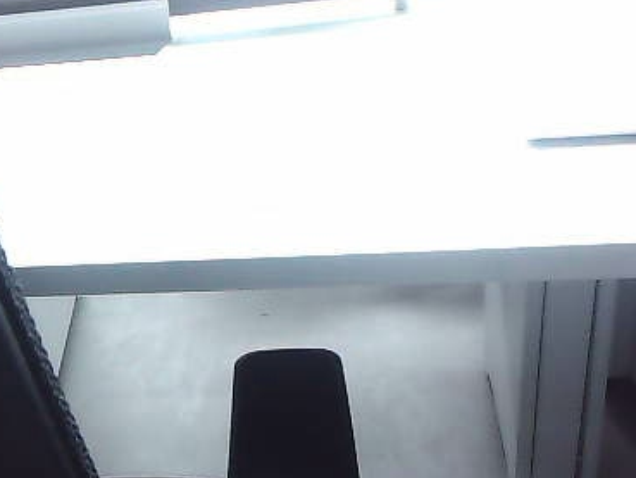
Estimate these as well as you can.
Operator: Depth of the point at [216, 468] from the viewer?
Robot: The point at [216, 468] is at a depth of 136.6 centimetres.
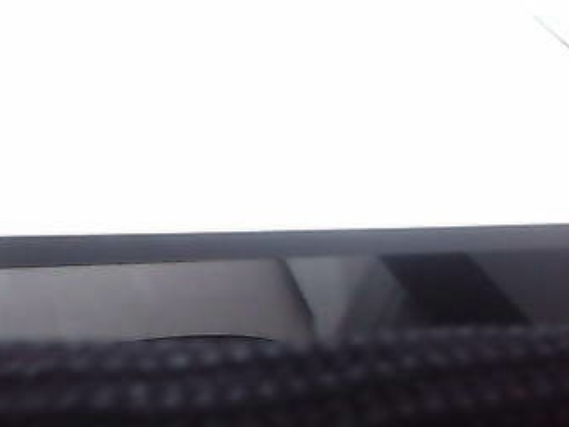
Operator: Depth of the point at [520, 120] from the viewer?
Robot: The point at [520, 120] is at a depth of 69.1 centimetres.
